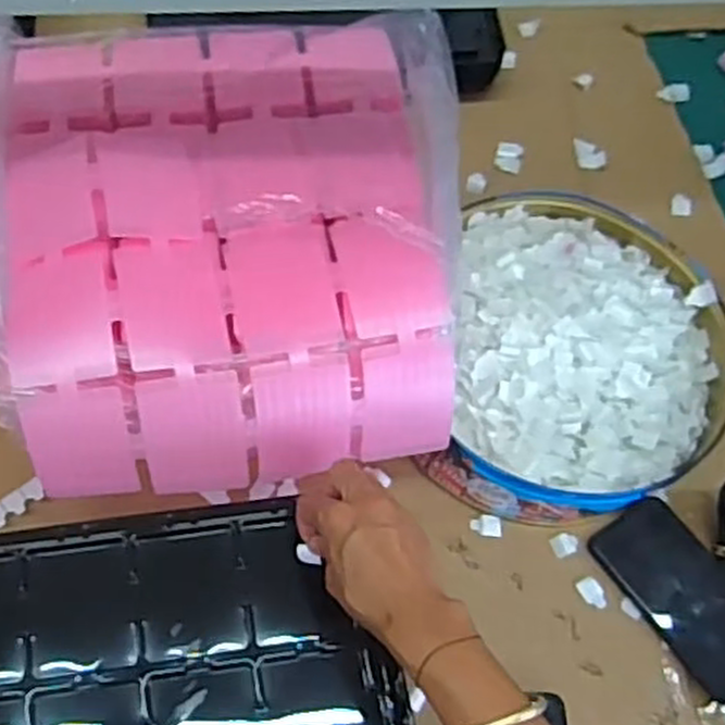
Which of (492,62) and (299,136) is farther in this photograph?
(492,62)

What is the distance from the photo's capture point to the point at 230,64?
2.370ft

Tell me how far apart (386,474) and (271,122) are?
31.9 centimetres

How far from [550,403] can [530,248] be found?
6.22 inches

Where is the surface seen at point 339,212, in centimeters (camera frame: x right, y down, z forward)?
(-2.1, -11.0, 66.0)

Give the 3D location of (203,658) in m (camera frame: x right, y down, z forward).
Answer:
(-0.117, 0.218, 0.595)

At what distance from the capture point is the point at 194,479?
61.0 cm

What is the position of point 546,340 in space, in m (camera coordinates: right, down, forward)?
(0.158, -0.015, 0.788)

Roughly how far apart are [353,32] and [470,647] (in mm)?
524

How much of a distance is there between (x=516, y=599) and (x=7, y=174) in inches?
21.25

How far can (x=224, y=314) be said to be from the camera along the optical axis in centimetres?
61.1

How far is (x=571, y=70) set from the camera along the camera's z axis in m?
1.026

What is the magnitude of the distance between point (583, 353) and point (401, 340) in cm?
22.7

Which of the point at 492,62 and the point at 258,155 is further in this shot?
the point at 492,62

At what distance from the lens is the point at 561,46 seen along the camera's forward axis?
1.032 meters

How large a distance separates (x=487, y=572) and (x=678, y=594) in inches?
6.32

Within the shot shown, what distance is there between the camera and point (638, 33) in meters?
1.063

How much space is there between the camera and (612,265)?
837mm

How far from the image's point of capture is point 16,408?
22.13 inches

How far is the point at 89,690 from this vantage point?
1.877 feet
